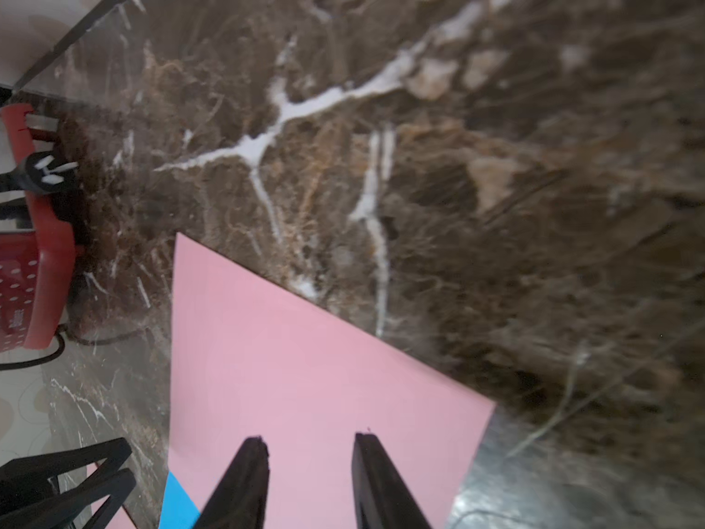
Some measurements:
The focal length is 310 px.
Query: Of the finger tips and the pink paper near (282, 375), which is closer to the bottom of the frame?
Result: The finger tips.
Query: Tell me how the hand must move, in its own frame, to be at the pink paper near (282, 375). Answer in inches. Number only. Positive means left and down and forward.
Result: 0.6, 0.9, 2.2
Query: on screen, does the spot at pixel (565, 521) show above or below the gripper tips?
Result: Below.
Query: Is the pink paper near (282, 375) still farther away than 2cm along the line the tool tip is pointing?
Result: Yes.
